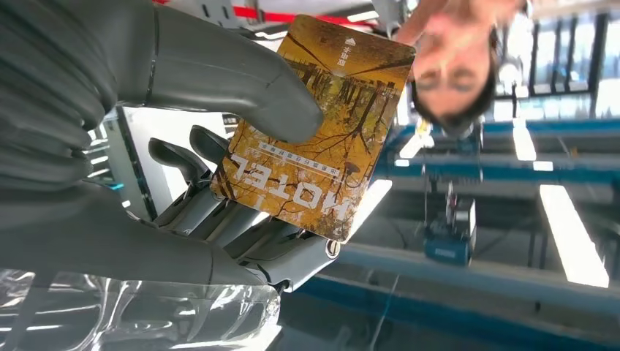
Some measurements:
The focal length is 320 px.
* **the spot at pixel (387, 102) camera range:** 12.7 cm
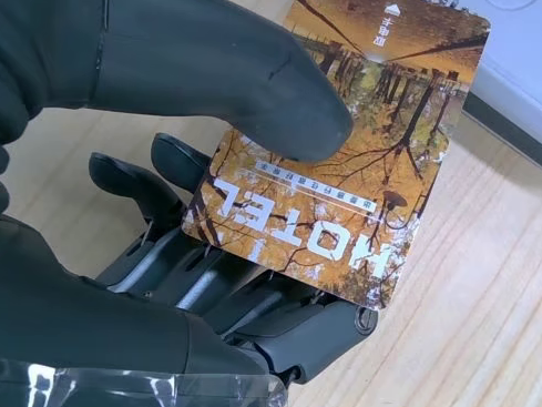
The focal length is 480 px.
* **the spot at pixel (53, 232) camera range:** 17.7 cm
